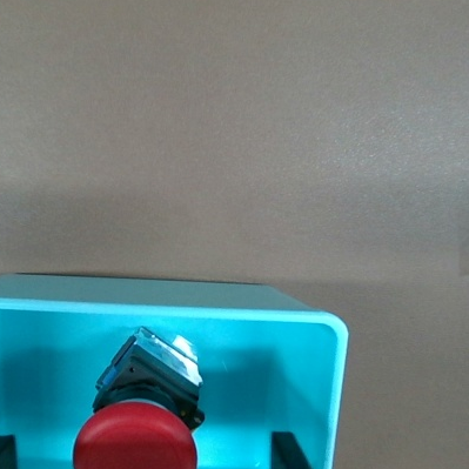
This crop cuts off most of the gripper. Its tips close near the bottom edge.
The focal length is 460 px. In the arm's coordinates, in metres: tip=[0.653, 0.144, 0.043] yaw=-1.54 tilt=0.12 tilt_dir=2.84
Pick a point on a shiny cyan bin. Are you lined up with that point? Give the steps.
Shiny cyan bin: at (4, 354)
Where the gripper would land: (145, 446)
Error right in the picture ~ -0.071 m
Error up in the picture ~ 0.017 m
Picture right, in the arm's axes = (cos(yaw), sin(yaw)) = (cos(-1.54), sin(-1.54)) = (0.031, -1.000)
Picture up, in the arm's axes = (-sin(yaw), cos(yaw)) = (1.000, 0.031)
Move = error right * picture right + error up * picture up = -0.071 * (0.031, -1.000) + 0.017 * (1.000, 0.031) = (0.015, 0.072) m
New position = tip + move = (0.653, 0.144) + (0.015, 0.072) = (0.668, 0.216) m
Distance to move = sqrt(0.015**2 + 0.072**2) = 0.074 m
Lined up (within 0.02 m)? 0.074 >= 0.02, so no
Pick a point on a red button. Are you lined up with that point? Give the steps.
Red button: at (135, 450)
Where the gripper would land: (145, 446)
Error right in the picture ~ 0.000 m
Error up in the picture ~ 0.016 m
Picture right, in the arm's axes = (cos(yaw), sin(yaw)) = (cos(-1.54), sin(-1.54)) = (0.031, -1.000)
Picture up, in the arm's axes = (-sin(yaw), cos(yaw)) = (1.000, 0.031)
Move = error right * picture right + error up * picture up = 0.000 * (0.031, -1.000) + 0.016 * (1.000, 0.031) = (0.016, 0.000) m
New position = tip + move = (0.653, 0.144) + (0.016, 0.000) = (0.669, 0.144) m
Distance to move = sqrt(0.016**2 + 0.000**2) = 0.016 m
Lined up (within 0.02 m)? 0.016 < 0.02, so yes
